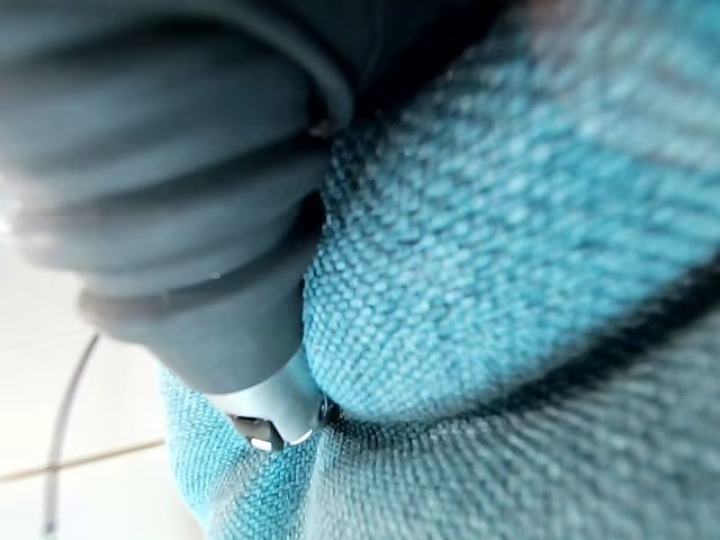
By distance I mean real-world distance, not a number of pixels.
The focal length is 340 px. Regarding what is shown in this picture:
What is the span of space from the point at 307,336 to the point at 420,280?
0.03m

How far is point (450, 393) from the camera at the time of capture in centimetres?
6.3

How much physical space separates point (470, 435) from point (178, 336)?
0.180 feet

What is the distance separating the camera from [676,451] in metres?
0.04

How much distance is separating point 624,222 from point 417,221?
0.091 ft

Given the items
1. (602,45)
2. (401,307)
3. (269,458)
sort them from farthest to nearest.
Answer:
(269,458), (401,307), (602,45)

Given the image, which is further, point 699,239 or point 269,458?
point 269,458

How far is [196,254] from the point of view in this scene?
0.05m

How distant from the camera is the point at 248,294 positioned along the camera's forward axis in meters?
0.06

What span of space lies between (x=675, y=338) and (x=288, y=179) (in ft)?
0.19

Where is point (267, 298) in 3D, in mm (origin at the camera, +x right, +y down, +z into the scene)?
(-16, 3, 64)

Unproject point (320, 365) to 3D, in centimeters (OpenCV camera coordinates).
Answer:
(-0.7, 1.8, 7.6)

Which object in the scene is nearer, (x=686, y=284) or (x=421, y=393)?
(x=686, y=284)

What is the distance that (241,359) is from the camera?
0.228 ft

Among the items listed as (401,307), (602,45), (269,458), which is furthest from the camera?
(269,458)

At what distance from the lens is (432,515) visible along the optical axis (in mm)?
57

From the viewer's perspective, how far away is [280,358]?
0.07 meters

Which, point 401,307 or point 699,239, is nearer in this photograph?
point 699,239

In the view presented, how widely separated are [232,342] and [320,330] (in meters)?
0.02

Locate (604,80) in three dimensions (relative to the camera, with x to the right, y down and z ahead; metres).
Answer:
(0.030, -0.024, 0.040)

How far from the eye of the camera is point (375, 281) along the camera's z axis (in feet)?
0.20

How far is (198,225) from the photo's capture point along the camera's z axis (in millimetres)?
51

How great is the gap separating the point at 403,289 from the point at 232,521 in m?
0.08
